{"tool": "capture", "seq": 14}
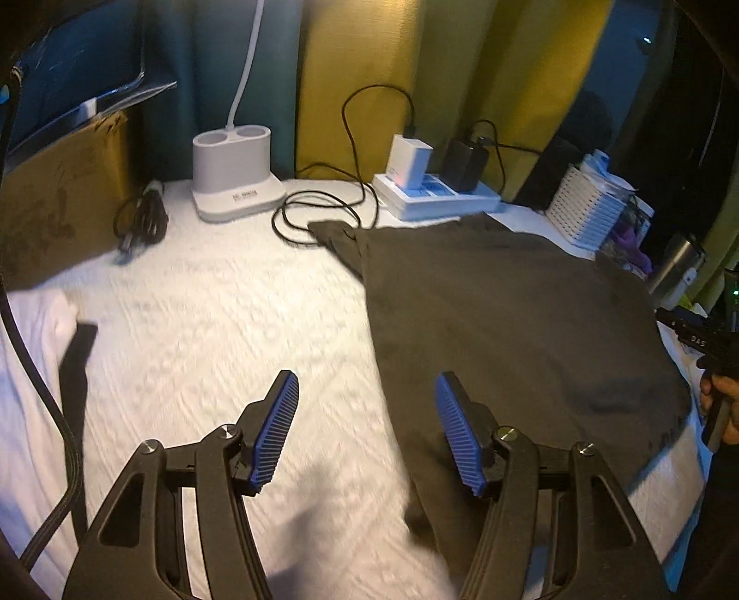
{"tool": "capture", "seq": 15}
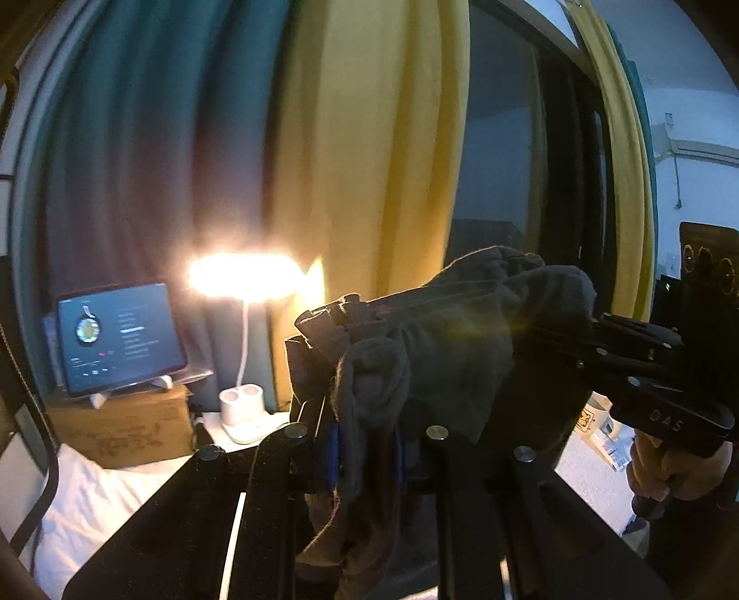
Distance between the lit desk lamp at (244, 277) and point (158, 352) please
The distance from the lit desk lamp at (244, 277) to point (158, 352) is 0.188 metres.
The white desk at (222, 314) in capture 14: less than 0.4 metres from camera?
Yes.
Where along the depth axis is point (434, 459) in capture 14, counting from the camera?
From where the picture was taken, point (434, 459) in capture 14 is about 0.134 metres away.
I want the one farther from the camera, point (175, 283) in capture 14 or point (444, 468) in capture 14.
Of point (175, 283) in capture 14 and point (444, 468) in capture 14, the one farther from the camera is point (175, 283) in capture 14.
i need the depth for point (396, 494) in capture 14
From where the picture was taken, point (396, 494) in capture 14 is about 0.129 metres away.
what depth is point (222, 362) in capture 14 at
The distance from the camera to point (222, 362) in capture 14 is 0.158 metres.
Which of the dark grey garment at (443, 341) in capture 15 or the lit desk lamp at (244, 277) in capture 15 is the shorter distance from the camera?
Of the dark grey garment at (443, 341) in capture 15 and the lit desk lamp at (244, 277) in capture 15, the lower depth value goes to the dark grey garment.
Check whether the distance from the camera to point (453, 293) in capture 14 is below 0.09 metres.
No.
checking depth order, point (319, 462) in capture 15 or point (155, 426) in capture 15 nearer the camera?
Between point (319, 462) in capture 15 and point (155, 426) in capture 15, the lens is nearest to point (319, 462) in capture 15.
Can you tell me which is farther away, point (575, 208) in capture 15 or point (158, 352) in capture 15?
Of the two, point (575, 208) in capture 15 and point (158, 352) in capture 15, the farther is point (575, 208) in capture 15.
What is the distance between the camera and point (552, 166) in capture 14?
Point (552, 166) in capture 14 has a depth from the camera of 0.341 metres.
